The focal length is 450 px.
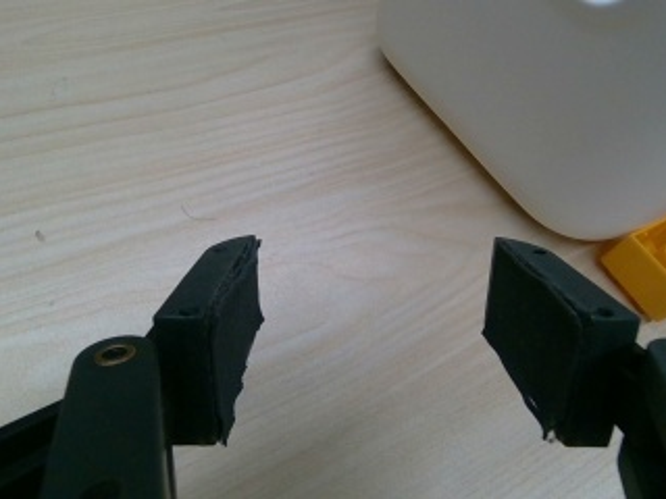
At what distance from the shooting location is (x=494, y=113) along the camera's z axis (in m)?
0.180

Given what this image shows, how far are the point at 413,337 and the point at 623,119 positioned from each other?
98 mm

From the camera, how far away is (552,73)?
0.494 feet

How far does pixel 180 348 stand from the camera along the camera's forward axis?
6.8 cm

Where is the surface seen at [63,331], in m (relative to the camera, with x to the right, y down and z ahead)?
(-0.088, 0.027, 0.147)

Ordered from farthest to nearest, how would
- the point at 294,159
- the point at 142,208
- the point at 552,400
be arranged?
the point at 294,159 → the point at 142,208 → the point at 552,400

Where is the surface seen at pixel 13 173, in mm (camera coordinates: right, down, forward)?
(-126, -30, 177)

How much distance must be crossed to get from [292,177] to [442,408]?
0.109 m

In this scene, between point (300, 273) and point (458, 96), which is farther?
point (458, 96)

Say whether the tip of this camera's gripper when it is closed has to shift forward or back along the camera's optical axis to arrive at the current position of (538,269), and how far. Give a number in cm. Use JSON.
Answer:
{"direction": "back", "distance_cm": 2.8}

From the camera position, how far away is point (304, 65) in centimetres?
23.5

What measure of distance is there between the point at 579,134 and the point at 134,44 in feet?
0.687

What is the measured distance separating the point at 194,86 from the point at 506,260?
179 mm

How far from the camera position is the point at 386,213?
0.190 metres

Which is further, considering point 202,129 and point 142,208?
point 202,129

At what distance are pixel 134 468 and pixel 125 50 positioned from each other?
9.06 inches

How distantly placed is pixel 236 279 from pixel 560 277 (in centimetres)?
6.0

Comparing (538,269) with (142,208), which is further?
(142,208)

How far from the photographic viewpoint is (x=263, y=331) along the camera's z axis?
0.155 meters

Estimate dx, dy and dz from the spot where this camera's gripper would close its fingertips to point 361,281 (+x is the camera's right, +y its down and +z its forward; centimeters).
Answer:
(0.0, 0.5, 5.7)

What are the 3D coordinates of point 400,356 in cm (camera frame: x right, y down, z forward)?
(2.4, 3.7, 15.7)

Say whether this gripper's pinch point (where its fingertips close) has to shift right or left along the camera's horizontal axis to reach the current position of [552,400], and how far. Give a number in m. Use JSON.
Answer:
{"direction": "right", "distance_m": 0.028}

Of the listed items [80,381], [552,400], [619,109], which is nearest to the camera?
[80,381]

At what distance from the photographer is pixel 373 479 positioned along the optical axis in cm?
13.5

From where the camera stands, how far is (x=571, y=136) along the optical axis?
0.156m

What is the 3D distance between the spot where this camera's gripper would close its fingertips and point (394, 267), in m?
0.064

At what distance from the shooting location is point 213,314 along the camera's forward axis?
0.234 feet
